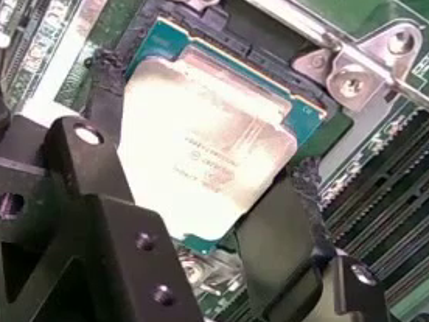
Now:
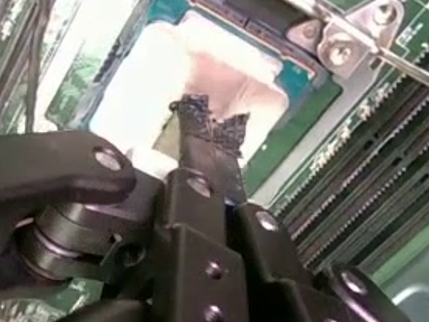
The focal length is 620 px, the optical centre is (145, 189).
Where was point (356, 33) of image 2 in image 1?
[369, 63]
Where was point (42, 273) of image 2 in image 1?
moved
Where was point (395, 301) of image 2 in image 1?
out of view
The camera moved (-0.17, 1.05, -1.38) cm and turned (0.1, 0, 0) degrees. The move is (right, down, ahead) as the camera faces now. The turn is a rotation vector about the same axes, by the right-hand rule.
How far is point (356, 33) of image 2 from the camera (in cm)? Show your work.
In image 1: (369, 63)
Lens distortion: small
Corrected for the turn = (369, 63) rotated by (-0.1, 0, 0) degrees = (369, 64)
Disparity in y = 64 − 33 = 31 px
Pixels from centre = 64 − 189 = -125 px
Depth = (focal length × move down − pixels from centre × move ahead) / disparity = (620 × 1.05 − (-125) × (-1.38)) / 31 = (651 − 172.5) / 31 = 478.5 / 31 = 15.4 cm
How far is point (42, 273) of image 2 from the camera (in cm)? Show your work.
In image 1: it moved, so can't triangulate
Depth ≈ 10.9 cm
